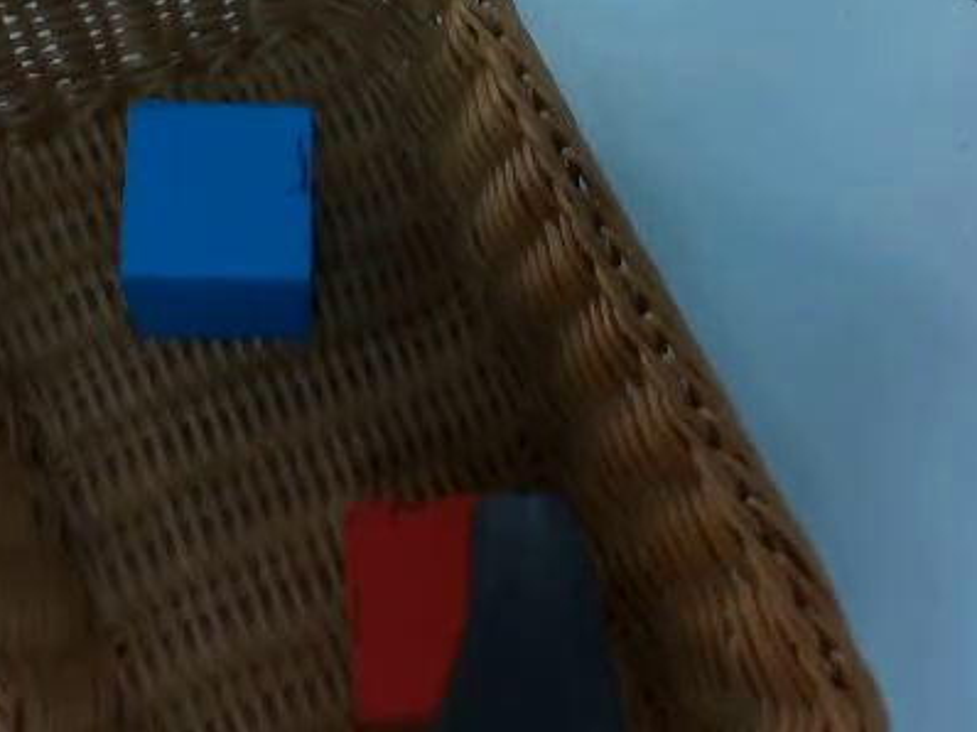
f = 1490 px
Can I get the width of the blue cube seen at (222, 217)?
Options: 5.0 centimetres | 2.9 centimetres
5.0 centimetres
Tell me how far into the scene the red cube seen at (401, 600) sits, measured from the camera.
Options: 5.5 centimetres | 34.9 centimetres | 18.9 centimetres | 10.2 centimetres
34.9 centimetres
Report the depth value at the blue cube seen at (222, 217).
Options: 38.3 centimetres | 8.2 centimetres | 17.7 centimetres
38.3 centimetres
